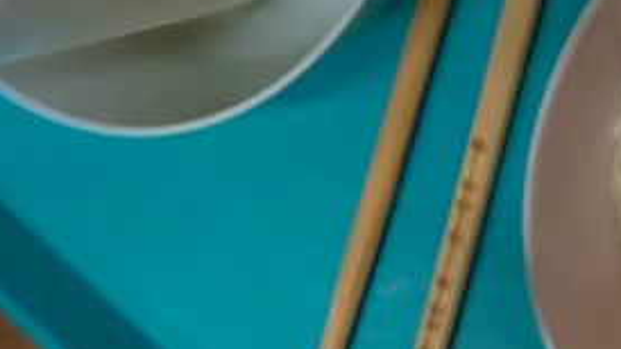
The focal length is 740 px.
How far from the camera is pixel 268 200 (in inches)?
7.48

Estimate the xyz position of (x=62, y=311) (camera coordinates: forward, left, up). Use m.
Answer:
(0.213, 0.065, -0.037)

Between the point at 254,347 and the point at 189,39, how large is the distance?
84mm

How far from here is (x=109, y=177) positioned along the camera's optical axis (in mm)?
212

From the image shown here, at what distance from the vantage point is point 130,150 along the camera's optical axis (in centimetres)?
20.7

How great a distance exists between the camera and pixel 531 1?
0.476 feet

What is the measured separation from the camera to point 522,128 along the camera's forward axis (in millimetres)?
155

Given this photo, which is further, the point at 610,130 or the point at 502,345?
the point at 502,345

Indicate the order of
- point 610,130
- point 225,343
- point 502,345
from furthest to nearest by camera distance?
point 225,343 > point 502,345 > point 610,130

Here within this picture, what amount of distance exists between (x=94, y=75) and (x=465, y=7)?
0.253 ft

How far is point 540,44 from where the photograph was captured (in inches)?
5.91

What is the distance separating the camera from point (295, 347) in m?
0.196

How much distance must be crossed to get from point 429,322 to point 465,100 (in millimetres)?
53

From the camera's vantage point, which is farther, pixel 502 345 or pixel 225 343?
pixel 225 343

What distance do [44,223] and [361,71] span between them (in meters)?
0.107

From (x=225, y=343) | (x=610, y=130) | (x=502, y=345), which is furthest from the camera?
(x=225, y=343)

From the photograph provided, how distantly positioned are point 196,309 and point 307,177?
5.3cm

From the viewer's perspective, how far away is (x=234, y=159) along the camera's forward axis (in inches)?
7.56

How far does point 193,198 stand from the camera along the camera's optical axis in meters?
0.201

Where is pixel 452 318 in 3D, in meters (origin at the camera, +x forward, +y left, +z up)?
(0.168, -0.033, -0.034)

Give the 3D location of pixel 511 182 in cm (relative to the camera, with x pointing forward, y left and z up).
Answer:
(15.9, -4.5, -0.2)

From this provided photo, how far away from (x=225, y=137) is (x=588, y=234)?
0.094 metres
